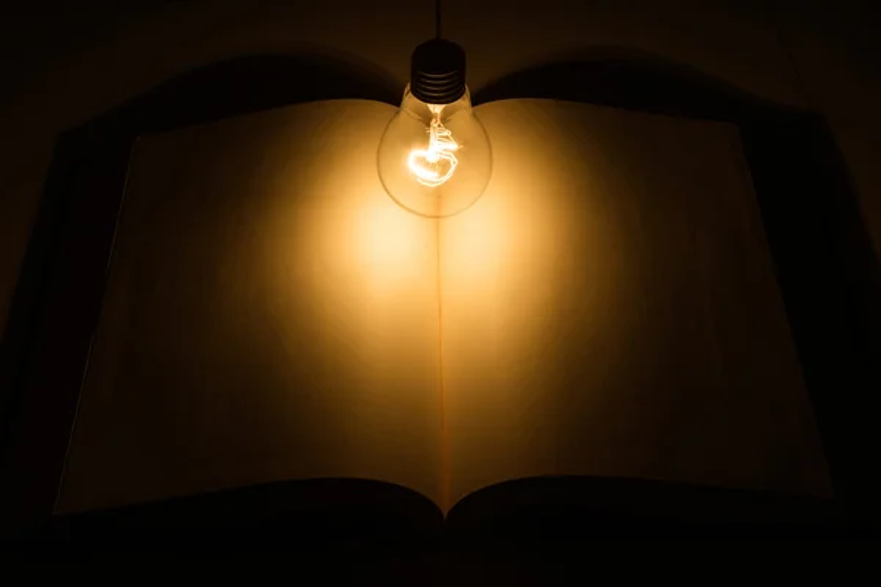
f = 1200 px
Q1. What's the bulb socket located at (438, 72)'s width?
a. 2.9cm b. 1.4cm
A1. a. 2.9cm

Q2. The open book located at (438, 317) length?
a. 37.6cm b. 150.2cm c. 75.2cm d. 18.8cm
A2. a. 37.6cm

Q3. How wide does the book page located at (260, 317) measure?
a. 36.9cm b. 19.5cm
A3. b. 19.5cm

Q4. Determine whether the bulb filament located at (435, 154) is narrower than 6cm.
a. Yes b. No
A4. a. Yes

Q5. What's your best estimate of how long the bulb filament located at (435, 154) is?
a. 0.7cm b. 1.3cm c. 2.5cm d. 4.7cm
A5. d. 4.7cm

